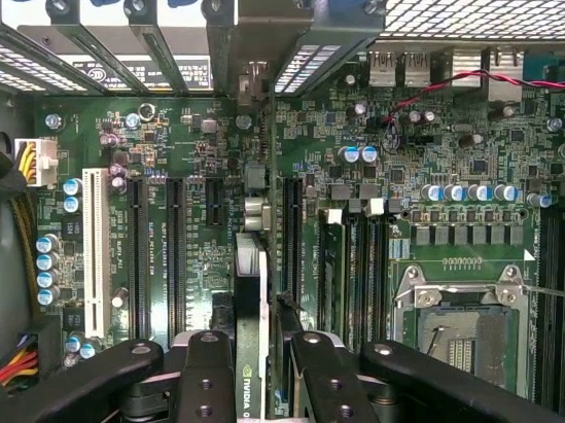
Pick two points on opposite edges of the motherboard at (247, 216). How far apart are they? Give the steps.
True size ≈ 27.6 cm
Endpoints: (38, 202), (544, 238)
Size in the image = √((544 - 38)² + (238 - 202)²) = 507 px
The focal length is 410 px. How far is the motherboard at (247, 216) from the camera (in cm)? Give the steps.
Depth = focal length · true size / size in the image = 410 · 27.6 / 507 = 22.3 cm
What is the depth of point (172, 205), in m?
0.214
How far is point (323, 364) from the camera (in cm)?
9.1
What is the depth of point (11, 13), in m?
0.106
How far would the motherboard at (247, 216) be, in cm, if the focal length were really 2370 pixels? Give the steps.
Depth = focal length · true size / size in the image = 2370 · 27.6 / 507 = 129.0 cm
